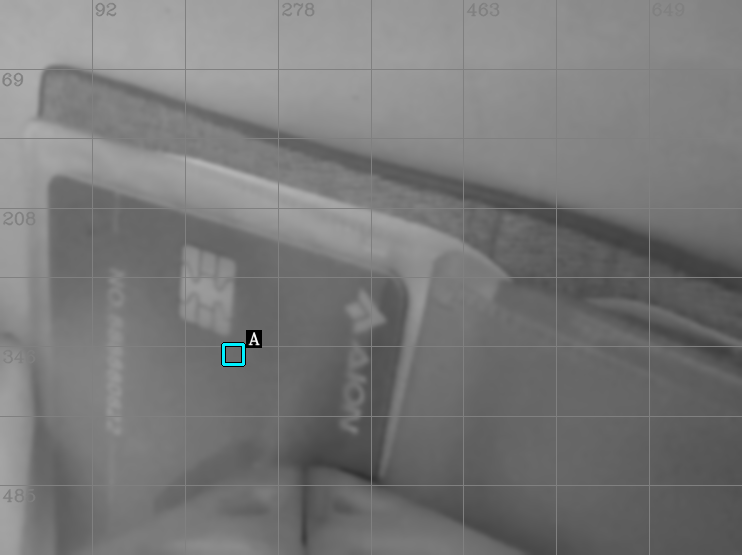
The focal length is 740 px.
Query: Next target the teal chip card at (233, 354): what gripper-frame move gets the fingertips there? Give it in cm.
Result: left by 1.0, up by 1.3, forward by 1.5
